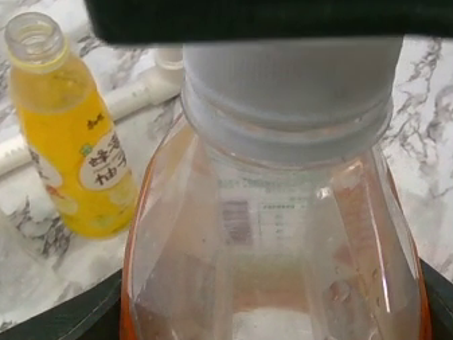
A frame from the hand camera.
1. Approaching the cap at 281,101 to sweep it over to the yellow bottle at 66,124: come at it from the left or right, in camera terms?
right
2. Which of the yellow bottle at 66,124 or the cap at 281,101 could a straight wire from the camera reach only using the longer length?
the yellow bottle
3. If the cap at 281,101 were moved halfway toward the yellow bottle at 66,124, would it then be left of the yellow bottle at 66,124 in the camera's view?
no
4. Suppose the cap at 281,101 and the yellow bottle at 66,124 were aligned directly in front of the lens, one behind the other. Which would hide the other, the cap at 281,101 or the yellow bottle at 66,124?
the cap
